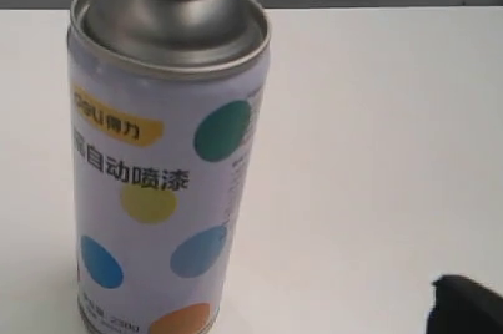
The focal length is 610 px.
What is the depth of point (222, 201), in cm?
19.5
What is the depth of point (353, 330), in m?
0.259
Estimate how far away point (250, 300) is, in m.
0.266
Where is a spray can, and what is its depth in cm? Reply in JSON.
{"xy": [169, 41], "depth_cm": 15.7}
